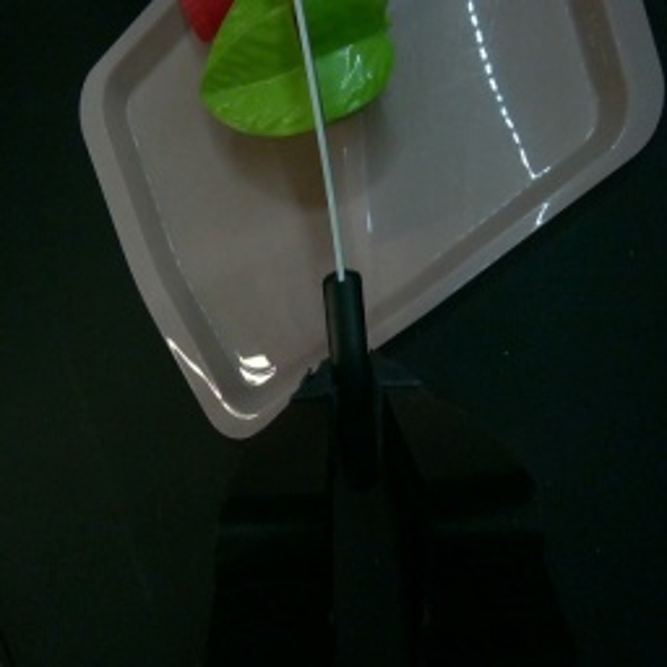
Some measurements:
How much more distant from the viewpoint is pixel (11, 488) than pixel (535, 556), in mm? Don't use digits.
one hundred forty-nine millimetres

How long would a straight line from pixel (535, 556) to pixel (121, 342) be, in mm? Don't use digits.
one hundred ninety-nine millimetres

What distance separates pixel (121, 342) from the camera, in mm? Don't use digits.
two hundred seven millimetres

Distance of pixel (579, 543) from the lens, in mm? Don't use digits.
one hundred eighty-five millimetres

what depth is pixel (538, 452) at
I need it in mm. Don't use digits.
one hundred eighty-five millimetres

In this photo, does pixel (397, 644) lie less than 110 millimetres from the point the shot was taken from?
no

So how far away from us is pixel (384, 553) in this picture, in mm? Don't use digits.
one hundred ninety-eight millimetres

